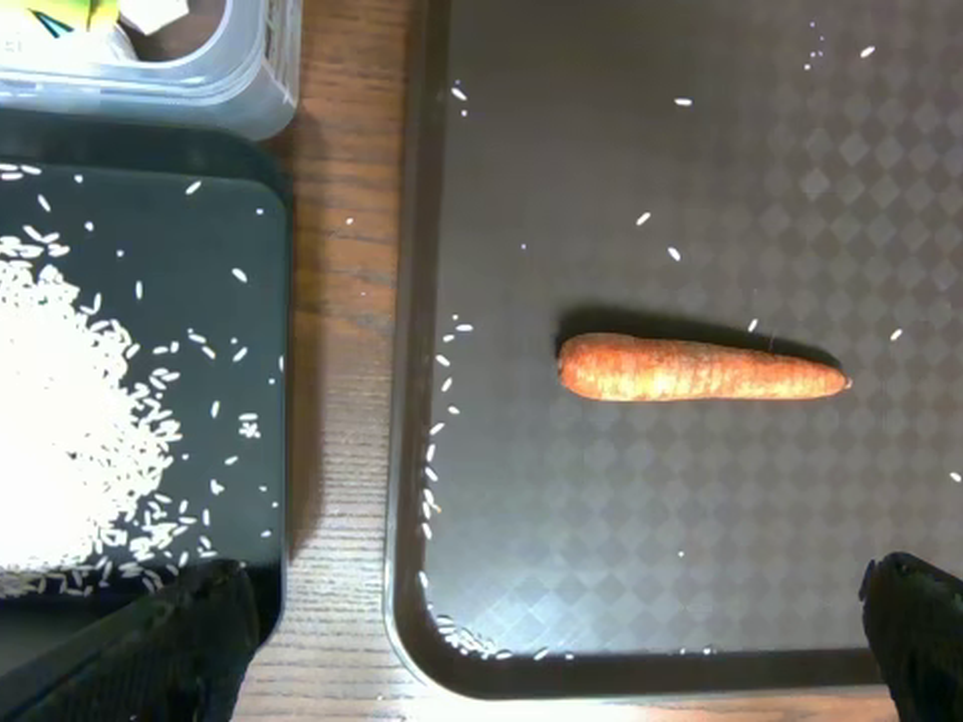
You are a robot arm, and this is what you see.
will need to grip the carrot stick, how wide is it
0.9 in
